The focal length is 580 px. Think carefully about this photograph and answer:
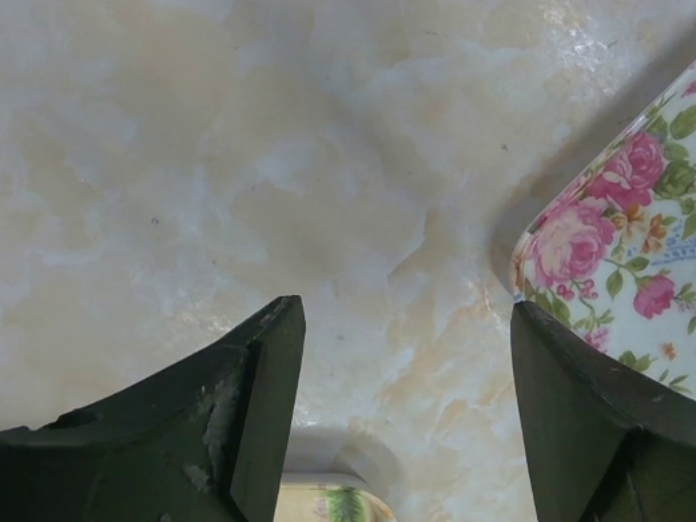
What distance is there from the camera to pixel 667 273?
19.2cm

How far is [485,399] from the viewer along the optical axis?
0.686ft

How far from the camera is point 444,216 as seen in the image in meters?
0.191

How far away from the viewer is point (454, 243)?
7.62 inches

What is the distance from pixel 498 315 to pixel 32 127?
163 mm

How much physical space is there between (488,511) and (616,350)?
8.0 centimetres

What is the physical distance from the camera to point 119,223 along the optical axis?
19.4 centimetres

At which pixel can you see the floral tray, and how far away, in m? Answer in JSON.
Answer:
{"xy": [683, 227], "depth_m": 0.188}

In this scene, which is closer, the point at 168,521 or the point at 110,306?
the point at 168,521

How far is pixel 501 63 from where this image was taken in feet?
0.583

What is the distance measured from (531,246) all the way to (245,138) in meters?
0.101

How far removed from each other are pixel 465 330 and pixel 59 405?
0.472ft

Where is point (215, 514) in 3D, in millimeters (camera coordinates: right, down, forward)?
(-19, 37, 87)

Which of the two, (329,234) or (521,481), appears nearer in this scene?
(329,234)

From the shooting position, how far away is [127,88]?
18.3cm

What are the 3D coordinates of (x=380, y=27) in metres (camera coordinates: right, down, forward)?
(0.010, -0.072, 0.176)

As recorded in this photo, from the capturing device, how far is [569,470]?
93 millimetres

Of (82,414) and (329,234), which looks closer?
(82,414)
